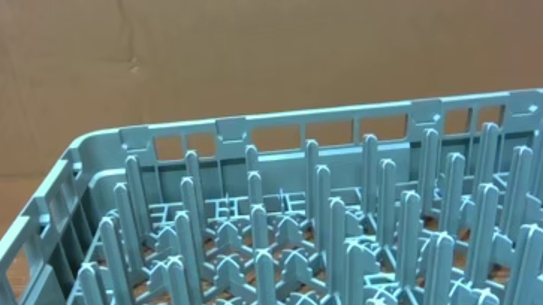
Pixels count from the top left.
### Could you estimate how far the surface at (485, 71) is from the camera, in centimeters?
It's 59.1 cm away.

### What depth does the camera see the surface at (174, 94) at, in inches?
Depth: 23.3 in.

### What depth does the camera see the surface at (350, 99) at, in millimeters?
Roughly 599 mm.

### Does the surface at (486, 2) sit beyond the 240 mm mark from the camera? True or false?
True.

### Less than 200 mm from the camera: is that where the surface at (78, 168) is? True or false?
False.

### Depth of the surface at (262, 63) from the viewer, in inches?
Close to 22.9 in.

